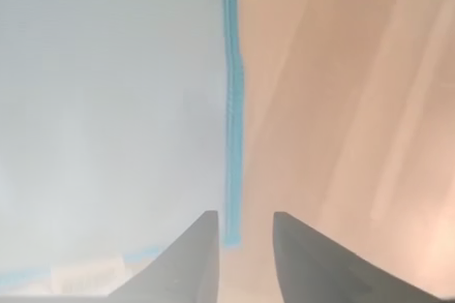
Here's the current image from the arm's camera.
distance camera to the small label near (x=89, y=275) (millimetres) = 125
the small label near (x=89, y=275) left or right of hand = left
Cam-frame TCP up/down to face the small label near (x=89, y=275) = down
